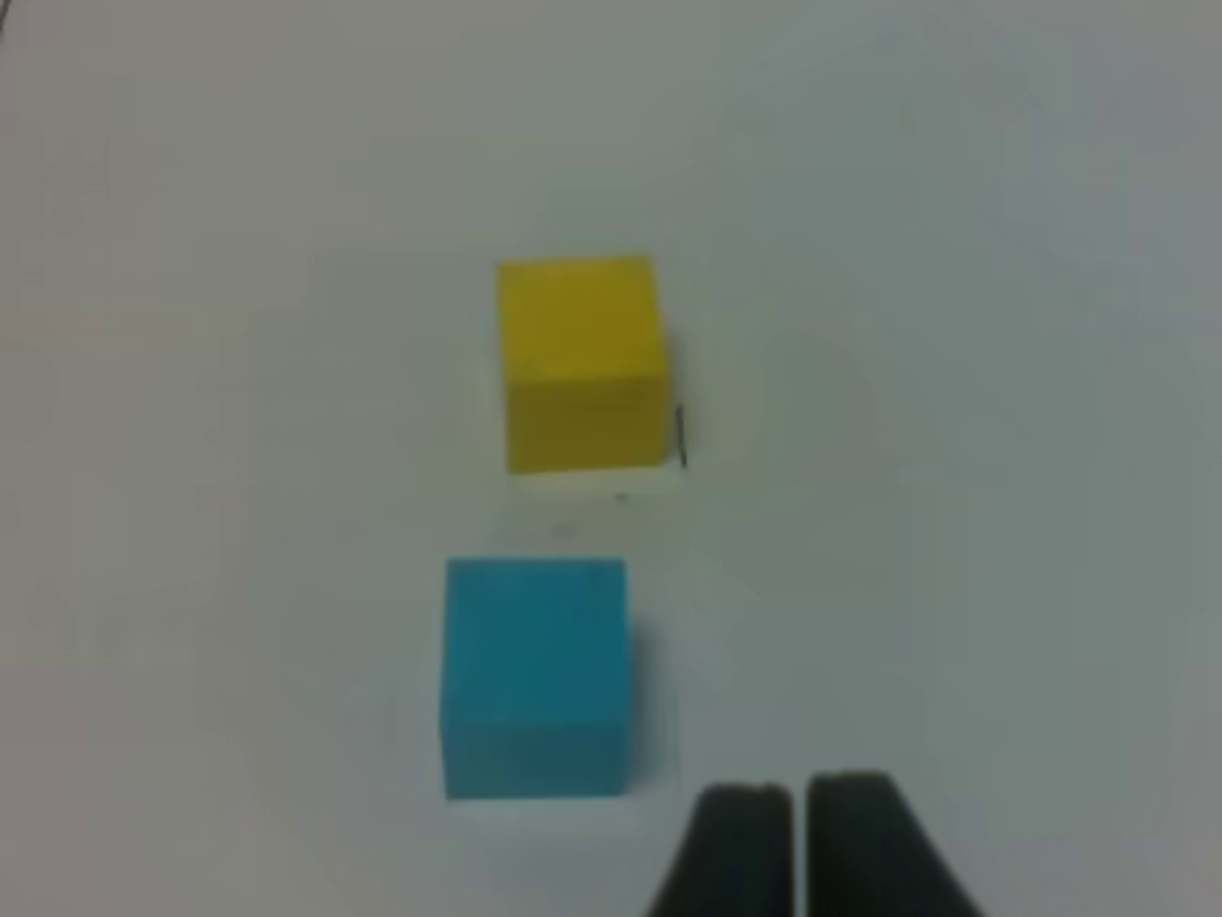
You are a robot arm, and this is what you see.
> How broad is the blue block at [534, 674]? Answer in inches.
1.6 in
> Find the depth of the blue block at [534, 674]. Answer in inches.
13.8 in
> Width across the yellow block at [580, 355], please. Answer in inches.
1.6 in
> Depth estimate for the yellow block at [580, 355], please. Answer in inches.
15.8 in
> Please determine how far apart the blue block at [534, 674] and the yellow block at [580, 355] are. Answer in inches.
3.4 in
